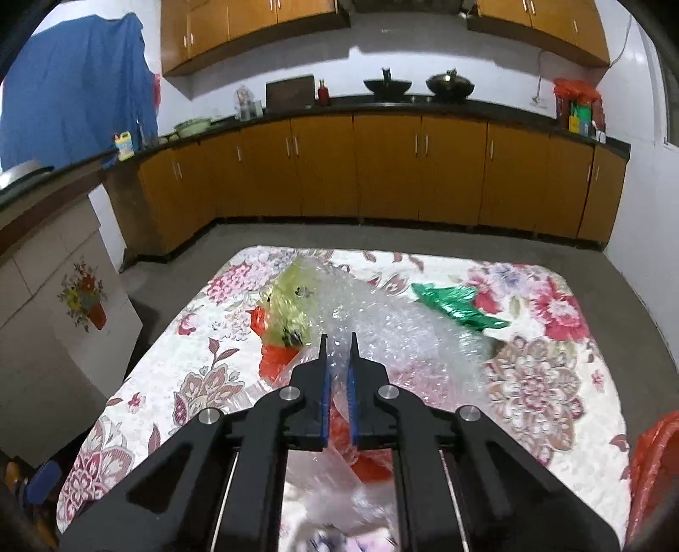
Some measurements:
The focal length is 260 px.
point (x=329, y=82) camera distance (meters)	1.6
depth of point (x=217, y=117) (meters)	1.9
point (x=312, y=212) range from camera (meters)	1.7
point (x=388, y=147) camera distance (meters)	1.3
distance camera to point (x=411, y=99) (meters)	1.3
